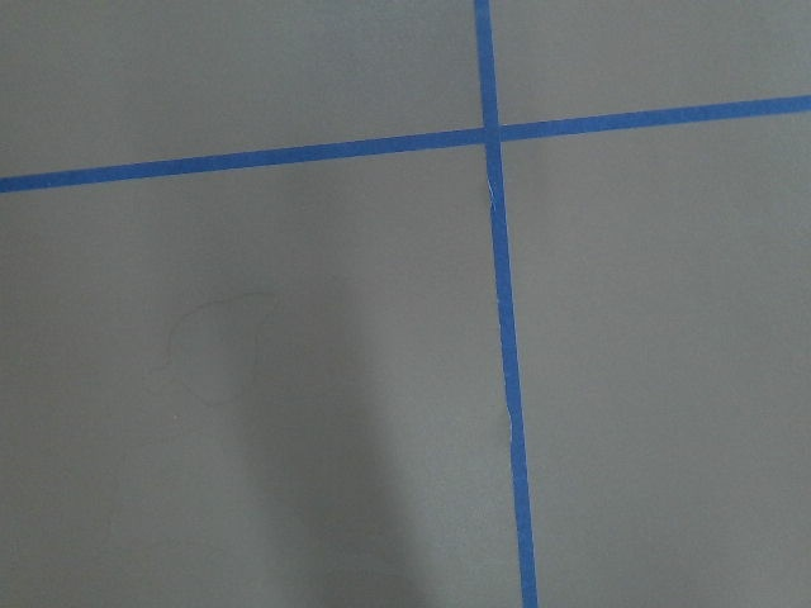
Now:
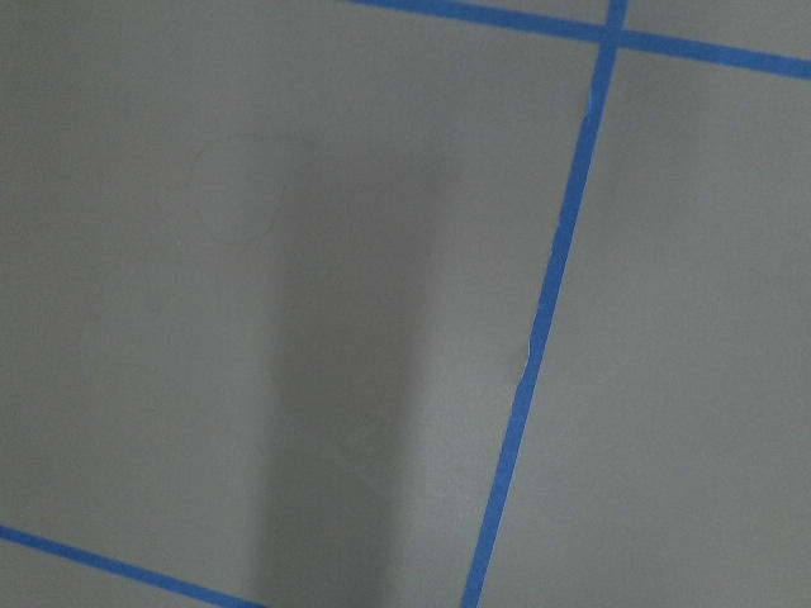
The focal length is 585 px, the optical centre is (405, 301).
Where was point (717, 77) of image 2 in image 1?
[588, 143]
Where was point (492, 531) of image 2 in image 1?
[531, 584]
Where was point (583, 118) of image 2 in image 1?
[491, 207]
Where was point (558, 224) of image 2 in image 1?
[499, 300]
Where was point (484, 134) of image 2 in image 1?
[413, 244]
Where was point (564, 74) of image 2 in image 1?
[463, 176]
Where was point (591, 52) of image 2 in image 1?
[479, 152]
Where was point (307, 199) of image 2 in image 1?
[277, 343]
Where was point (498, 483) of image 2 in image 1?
[522, 539]
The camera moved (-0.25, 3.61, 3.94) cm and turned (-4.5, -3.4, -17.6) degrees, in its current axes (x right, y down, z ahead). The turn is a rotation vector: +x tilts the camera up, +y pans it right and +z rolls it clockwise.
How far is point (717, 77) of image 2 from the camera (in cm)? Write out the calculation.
Same point in image 1: (588, 143)
Lens distortion: small
Without the rotation = (588, 143) rotated by (4.5, 3.4, 17.6) degrees = (679, 161)
Disparity in y = 161 - 77 = 84 px
Pixels from centre = 161 - 301 = -140 px
Depth = (focal length × move down - pixels from centre × move ahead) / disparity = (585 × 3.61 - (-140) × 3.94) / 84 = (2111.85 - (-551.6)) / 84 = 2663.45 / 84 = 31.7 cm
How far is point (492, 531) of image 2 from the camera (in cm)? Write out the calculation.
Same point in image 1: (531, 584)
Lens distortion: small
Without the rotation = (531, 584) rotated by (4.5, 3.4, 17.6) degrees = (479, 561)
Disparity in y = 561 - 531 = 30 px
Pixels from centre = 561 - 301 = 260 px
Depth = (focal length × move down - pixels from centre × move ahead) / disparity = (585 × 3.61 - 260 × 3.94) / 30 = (2111.85 - 1024.4) / 30 = 1087.45 / 30 = 36.2 cm
